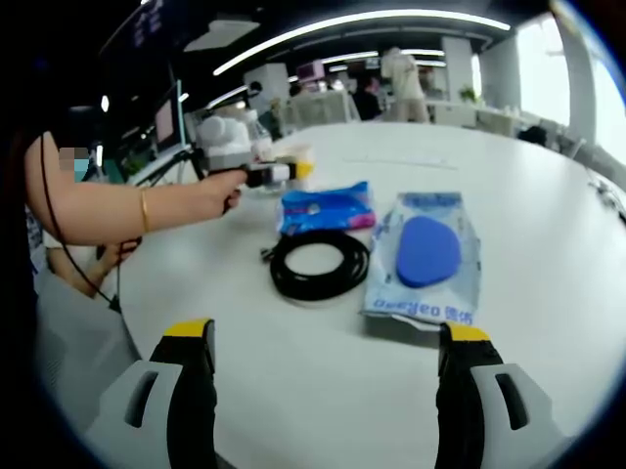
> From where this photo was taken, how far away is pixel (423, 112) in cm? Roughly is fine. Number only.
203
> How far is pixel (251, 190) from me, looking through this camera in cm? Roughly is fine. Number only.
46
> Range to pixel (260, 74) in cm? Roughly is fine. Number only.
428
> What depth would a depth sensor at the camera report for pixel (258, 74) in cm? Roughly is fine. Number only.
429
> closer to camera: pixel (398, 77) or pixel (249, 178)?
pixel (249, 178)
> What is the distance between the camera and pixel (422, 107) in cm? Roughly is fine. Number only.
199
